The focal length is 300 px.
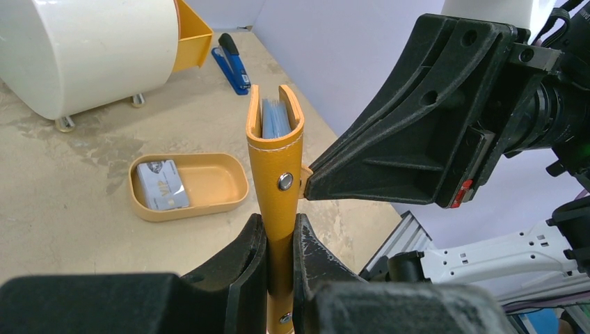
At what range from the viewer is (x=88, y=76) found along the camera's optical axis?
0.365m

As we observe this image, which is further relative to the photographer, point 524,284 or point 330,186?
point 524,284

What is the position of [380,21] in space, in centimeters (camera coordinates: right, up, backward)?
(19.0, 35.1, -70.1)

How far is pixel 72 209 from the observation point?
409 mm

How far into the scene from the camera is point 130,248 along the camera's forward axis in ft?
1.386

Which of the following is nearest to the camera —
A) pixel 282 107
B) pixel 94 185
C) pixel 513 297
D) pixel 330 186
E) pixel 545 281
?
pixel 282 107

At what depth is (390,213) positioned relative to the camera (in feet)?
2.599

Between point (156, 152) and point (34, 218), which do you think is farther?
point (156, 152)

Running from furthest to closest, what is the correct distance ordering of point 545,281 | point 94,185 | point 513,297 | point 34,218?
point 513,297 > point 545,281 > point 94,185 > point 34,218

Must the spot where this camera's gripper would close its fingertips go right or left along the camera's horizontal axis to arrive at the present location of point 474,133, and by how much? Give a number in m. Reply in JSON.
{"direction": "right", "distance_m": 0.101}

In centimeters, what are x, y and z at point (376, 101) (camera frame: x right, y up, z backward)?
(4.5, 4.0, -17.3)

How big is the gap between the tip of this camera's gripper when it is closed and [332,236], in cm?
51.2

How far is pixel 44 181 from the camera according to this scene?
0.409 meters

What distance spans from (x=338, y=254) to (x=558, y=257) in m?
0.354

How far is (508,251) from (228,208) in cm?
44.5

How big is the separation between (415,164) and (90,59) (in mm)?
386

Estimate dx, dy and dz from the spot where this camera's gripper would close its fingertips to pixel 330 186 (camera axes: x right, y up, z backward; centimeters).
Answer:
(2.5, 1.6, -1.7)

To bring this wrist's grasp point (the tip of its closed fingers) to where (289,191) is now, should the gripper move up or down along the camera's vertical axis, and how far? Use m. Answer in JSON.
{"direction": "up", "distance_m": 0.017}

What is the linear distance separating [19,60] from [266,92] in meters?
0.495

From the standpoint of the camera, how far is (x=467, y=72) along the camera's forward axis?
14.2 cm

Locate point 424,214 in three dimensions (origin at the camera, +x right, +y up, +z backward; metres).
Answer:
(0.334, -0.120, -0.799)

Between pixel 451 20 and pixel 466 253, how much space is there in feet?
1.383

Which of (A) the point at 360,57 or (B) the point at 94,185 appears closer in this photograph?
(B) the point at 94,185

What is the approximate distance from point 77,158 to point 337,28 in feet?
2.114

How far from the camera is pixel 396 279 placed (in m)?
0.518

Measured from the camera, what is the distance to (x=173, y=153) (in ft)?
1.775

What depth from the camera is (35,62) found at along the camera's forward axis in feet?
1.151
